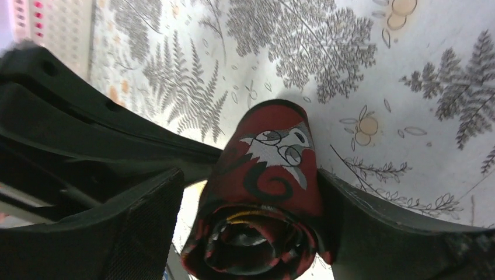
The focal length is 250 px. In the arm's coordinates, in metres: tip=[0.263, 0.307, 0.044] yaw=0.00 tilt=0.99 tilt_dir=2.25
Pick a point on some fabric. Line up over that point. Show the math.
Fabric: at (255, 240)
Going straight down, the gripper lands at: (287, 162)
Offset right in the picture ≈ 0.025 m, ignoring height (the point only appears left of the landing spot because of the viewpoint)
Offset up in the picture ≈ -0.024 m
Picture right, in the arm's axes = (cos(yaw), sin(yaw)) = (cos(0.00), sin(0.00)) = (1.000, 0.000)
Picture up, in the arm's axes = (-sin(yaw), cos(yaw)) = (0.000, 1.000)
Move = offset right * picture right + offset up * picture up = 0.025 * (1.000, 0.000) + (-0.024) * (0.000, 1.000) = (0.025, -0.024) m
Target = tip + move = (0.263, 0.307) + (0.025, -0.024) = (0.288, 0.283) m
Length of the move = sqrt(0.025^2 + (-0.024)^2) = 0.035 m
Lined up before the move (within 0.02 m)? 0.035 >= 0.02, so no
